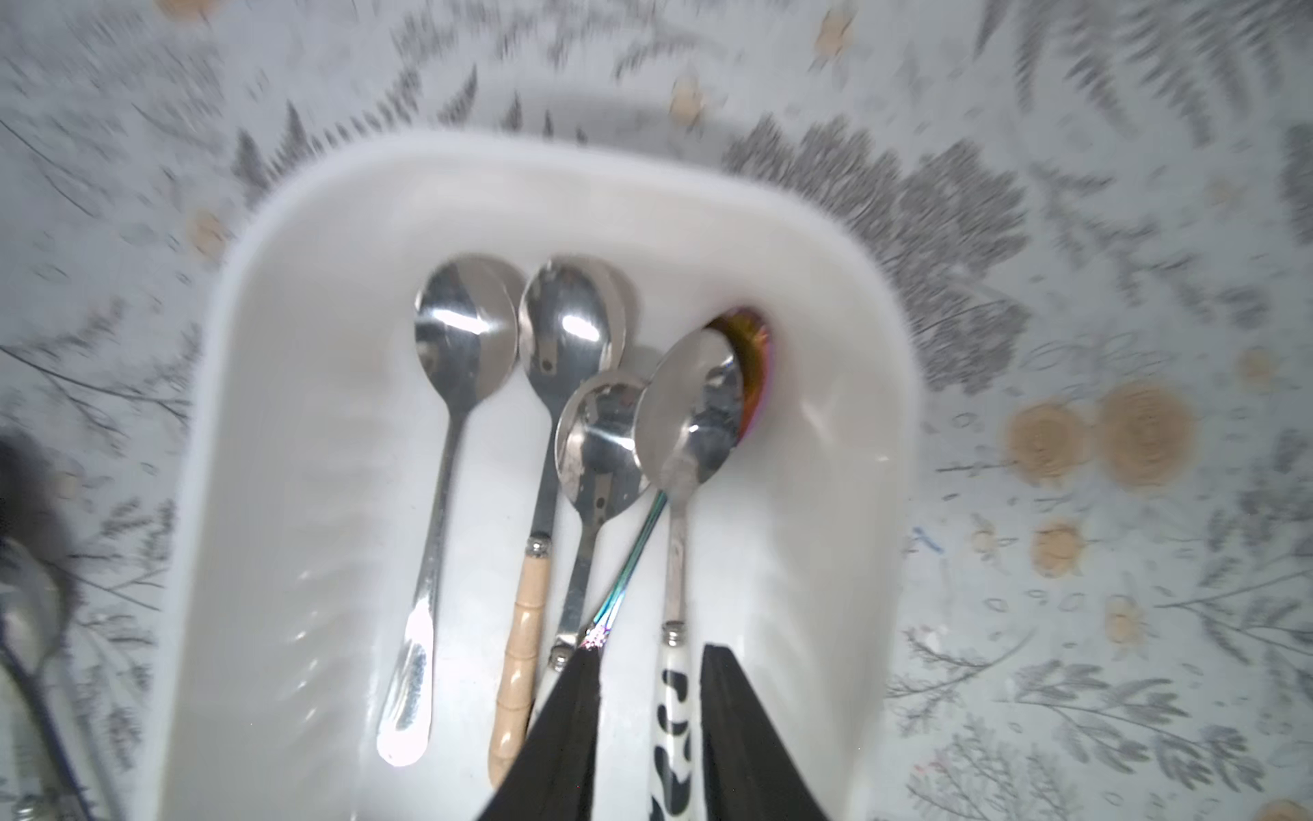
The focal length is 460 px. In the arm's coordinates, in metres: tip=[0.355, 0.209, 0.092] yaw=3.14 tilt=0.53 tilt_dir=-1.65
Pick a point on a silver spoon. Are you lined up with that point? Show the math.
Silver spoon: at (572, 306)
Where the gripper would land: (644, 575)
Error right in the image: about -0.024 m
Error up in the image: about 0.085 m
Image right, in the arm's axes = (cos(yaw), sin(yaw)) = (cos(3.14), sin(3.14)) = (-1.000, 0.002)
Image up, in the arm's axes = (-sin(yaw), cos(yaw)) = (-0.002, -1.000)
Move = error right * image right + error up * image up = -0.024 * (-1.000, 0.002) + 0.085 * (-0.002, -1.000) = (0.024, -0.085) m
Goal = tip + move = (0.355, 0.209) + (0.024, -0.085) = (0.379, 0.124) m
Length of the move = sqrt(0.024^2 + (-0.085)^2) = 0.088 m
Lined up (within 0.02 m)? 0.088 >= 0.02, so no
